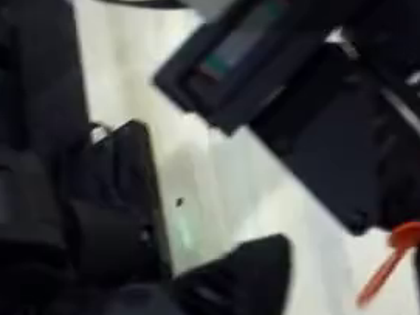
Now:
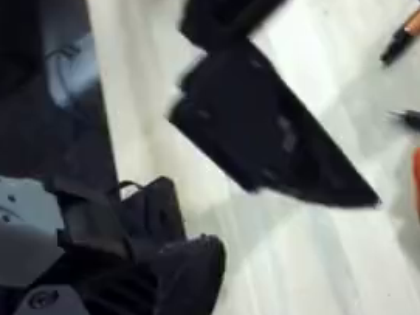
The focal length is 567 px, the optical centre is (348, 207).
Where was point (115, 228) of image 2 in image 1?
[46, 207]
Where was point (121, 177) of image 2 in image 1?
[92, 114]
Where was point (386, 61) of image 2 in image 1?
out of view
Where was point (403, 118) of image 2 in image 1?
out of view
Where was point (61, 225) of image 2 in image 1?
out of view
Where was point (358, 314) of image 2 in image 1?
out of view
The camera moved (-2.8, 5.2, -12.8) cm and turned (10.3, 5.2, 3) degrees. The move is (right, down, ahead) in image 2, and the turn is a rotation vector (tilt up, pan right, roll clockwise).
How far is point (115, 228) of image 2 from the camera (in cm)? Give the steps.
Match in image 1: (46, 207)
Lens distortion: small
Corrected for the turn = (46, 207) rotated by (-10.3, -5.2, -3) degrees = (-27, 332)
Shift in x = -27 - 115 = -142 px
Pixels from centre = -27 - 348 = -375 px
Depth = (focal length * move right - pixels from centre * move ahead) / shift = (567 * (-2.8) - (-375) * (-12.8)) / (-142) = (-1587.6 - 4800) / (-142) = -6387.6 / (-142) = 45.0 cm
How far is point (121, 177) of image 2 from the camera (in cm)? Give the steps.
Match in image 1: (92, 114)
Lens distortion: small
Corrected for the turn = (92, 114) rotated by (-10.3, -5.2, -3) degrees = (28, 230)
Shift in x = 28 - 121 = -93 px
Pixels from centre = 28 - 348 = -320 px
Depth = (focal length * move right - pixels from centre * move ahead) / shift = (567 * (-2.8) - (-320) * (-12.8)) / (-93) = (-1587.6 - 4096) / (-93) = -5683.6 / (-93) = 61.1 cm
